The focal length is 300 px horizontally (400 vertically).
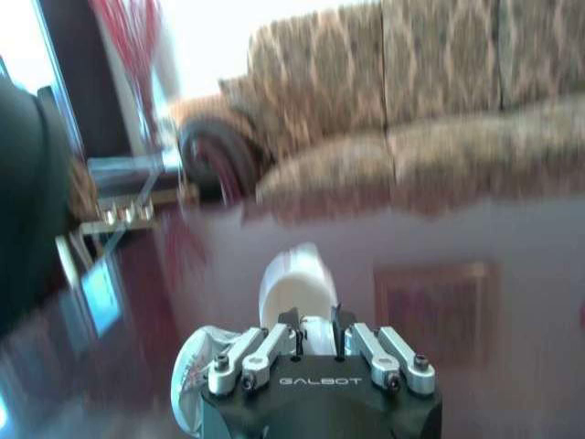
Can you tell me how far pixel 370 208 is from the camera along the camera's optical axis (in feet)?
2.13

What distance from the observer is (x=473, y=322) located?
1.063ft

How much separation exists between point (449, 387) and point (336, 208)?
44.5 cm

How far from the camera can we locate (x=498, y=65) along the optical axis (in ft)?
4.76

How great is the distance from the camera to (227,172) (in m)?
1.24

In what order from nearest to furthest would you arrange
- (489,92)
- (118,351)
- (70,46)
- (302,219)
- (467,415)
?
(467,415), (118,351), (302,219), (489,92), (70,46)

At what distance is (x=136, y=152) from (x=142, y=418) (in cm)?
245.4

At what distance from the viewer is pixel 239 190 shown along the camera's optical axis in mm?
1252

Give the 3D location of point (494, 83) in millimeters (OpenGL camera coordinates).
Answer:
(987, 522, -1456)

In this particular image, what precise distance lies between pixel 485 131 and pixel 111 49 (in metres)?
2.48

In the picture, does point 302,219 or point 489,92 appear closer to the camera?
point 302,219

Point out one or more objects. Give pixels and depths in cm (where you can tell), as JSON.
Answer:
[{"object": "patterned sofa", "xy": [411, 111], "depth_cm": 155.2}, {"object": "white paper cup", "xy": [294, 283]}, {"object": "glossy dark table", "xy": [475, 238], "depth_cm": 46.7}]

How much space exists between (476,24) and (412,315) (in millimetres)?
1576

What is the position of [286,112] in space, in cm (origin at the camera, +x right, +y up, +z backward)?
(-4.1, 39.3, -139.3)

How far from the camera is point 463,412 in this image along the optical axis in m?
0.24

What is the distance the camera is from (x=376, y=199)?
687mm

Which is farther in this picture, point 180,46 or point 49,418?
point 180,46

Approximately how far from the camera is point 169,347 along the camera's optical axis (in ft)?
1.24
